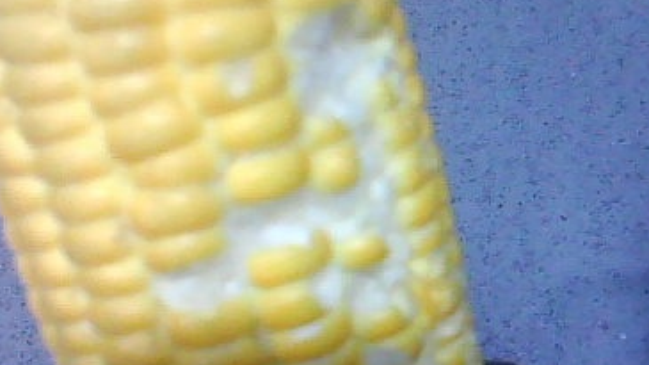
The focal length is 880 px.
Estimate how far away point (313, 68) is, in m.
0.08
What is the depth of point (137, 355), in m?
0.08
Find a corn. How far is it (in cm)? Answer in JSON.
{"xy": [191, 82], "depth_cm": 7.4}
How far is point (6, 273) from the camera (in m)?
0.45
